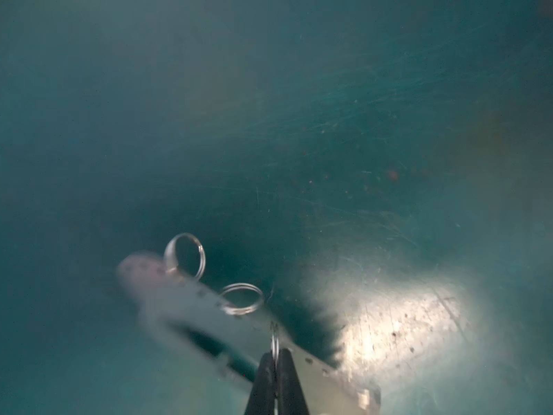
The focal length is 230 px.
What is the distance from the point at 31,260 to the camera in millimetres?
168

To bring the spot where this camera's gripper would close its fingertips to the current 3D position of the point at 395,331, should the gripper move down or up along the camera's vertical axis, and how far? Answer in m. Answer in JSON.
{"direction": "down", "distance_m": 0.018}

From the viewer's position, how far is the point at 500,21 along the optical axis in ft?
0.528

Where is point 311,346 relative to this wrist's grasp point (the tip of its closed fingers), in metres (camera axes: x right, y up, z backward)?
(0.026, -0.029, -0.063)

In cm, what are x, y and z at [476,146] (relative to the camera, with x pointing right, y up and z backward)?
(12.9, 3.6, -15.6)

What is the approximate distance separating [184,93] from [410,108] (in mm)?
155

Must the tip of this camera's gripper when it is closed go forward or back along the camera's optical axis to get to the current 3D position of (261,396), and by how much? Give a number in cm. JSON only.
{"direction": "back", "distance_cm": 2.4}

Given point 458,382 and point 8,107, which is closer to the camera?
point 458,382

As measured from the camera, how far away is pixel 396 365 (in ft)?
0.484

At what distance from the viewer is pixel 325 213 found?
0.158m

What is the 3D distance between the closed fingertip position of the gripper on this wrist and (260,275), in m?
0.070

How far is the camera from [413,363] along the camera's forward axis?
14.7 centimetres

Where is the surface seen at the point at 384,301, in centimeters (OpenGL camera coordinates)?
(7.2, -5.9, -15.1)

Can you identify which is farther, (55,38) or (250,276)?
(55,38)

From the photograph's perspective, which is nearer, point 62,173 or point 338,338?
point 338,338

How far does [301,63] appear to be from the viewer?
167 millimetres

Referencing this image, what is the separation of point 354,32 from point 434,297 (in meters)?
0.172

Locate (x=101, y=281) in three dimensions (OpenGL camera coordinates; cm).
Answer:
(-12.8, -5.1, -16.3)

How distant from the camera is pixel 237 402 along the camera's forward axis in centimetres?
15.1

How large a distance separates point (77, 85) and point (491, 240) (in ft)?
0.994

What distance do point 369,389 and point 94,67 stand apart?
0.286 meters

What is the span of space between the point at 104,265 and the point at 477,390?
0.268m

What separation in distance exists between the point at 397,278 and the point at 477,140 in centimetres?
9.8

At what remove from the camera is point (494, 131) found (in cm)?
15.6

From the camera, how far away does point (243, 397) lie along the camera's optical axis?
15.1 cm
